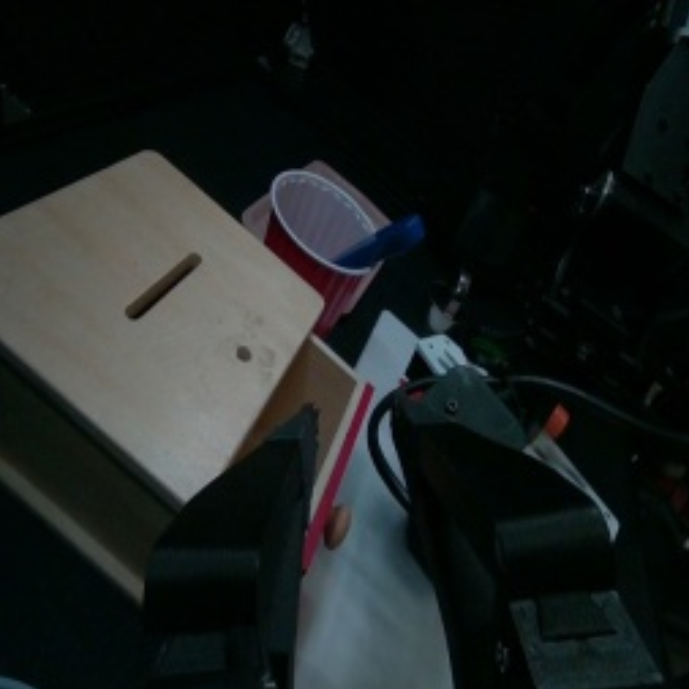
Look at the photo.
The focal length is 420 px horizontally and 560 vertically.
- Give me the depth of the blue knife located at (388, 241). Answer in centimetres. Roughly is fine.
= 31
- Which of these is closer to the viewer: point (246, 469) or point (230, 537)?
= point (230, 537)
- If I drew a straight line from the blue knife located at (388, 241) to point (235, 115), how long would it be (centimetres)? Roughly is fine.
= 38
- Point (458, 281) is how far from the camera (centimetres)? Roughly is fine.
= 49
